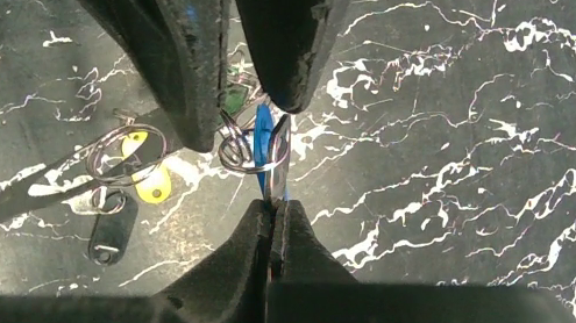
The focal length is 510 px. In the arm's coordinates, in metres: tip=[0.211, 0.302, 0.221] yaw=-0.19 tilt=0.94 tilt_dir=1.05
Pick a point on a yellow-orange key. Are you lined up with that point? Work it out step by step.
Yellow-orange key: at (151, 186)
Where the gripper would land, going straight down: (159, 177)
Gap right in the image ≈ -0.005 m
Gap up in the image ≈ -0.006 m
Image right, in the arm's axes = (cos(yaw), sin(yaw)) = (cos(-0.19), sin(-0.19)) = (0.982, -0.189)
Image up, in the arm's axes = (-sin(yaw), cos(yaw)) = (0.189, 0.982)
Move = gap right × image right + gap up × image up = -0.005 × (0.982, -0.189) + (-0.006) × (0.189, 0.982) = (-0.006, -0.005) m
Target = tip + move = (0.211, 0.302) + (-0.006, -0.005) = (0.205, 0.297) m
Length of the move = √((-0.006)² + (-0.005)²) = 0.008 m
Lined up (within 0.02 m)? 0.008 < 0.02, so yes
